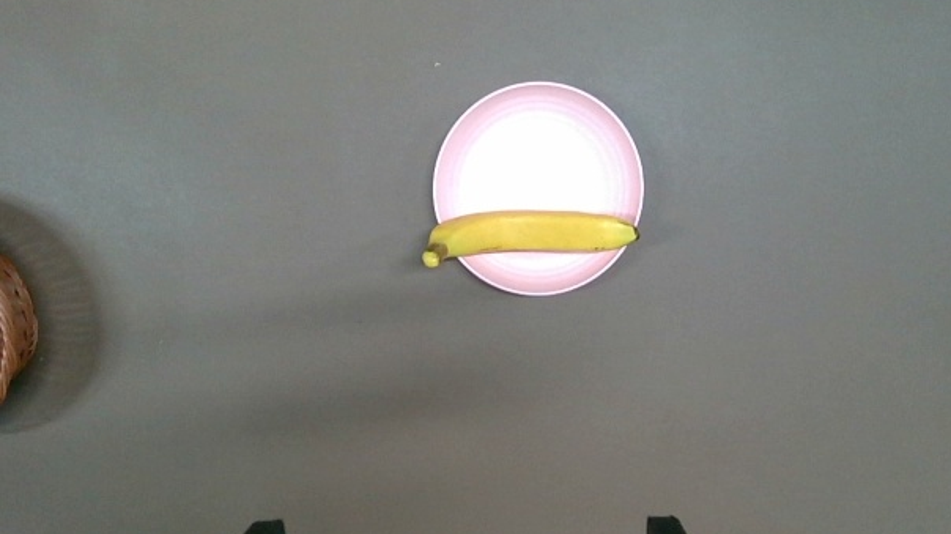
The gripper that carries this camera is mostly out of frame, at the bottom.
Check the distance from my fingertips to the banana @ (512, 229). Report lengths in centimetres. Answer in a sentence.
Measured from the fingertips, the banana @ (512, 229) is 42.1 centimeters away.
